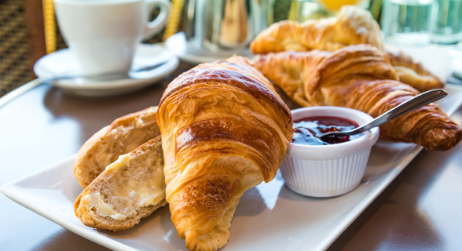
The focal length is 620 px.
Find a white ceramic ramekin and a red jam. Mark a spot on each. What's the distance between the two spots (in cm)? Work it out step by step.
White ceramic ramekin: at (328, 158), depth: about 40.0 cm
Red jam: at (321, 127), depth: about 43.4 cm
Gap across the image: about 2.0 cm
Depth gap = 43.4 - 40.0 = 3.4 cm
Straight-line distance = sqrt(gap across the image^2 + depth gap^2) = sqrt(2.0^2 + 3.4^2) = 3.9 cm
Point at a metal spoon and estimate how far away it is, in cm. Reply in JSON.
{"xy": [394, 112], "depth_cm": 41.4}
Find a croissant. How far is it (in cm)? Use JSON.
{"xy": [339, 38], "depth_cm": 52.6}
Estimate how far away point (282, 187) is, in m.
0.43
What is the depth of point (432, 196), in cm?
41.4
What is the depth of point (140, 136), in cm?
43.6
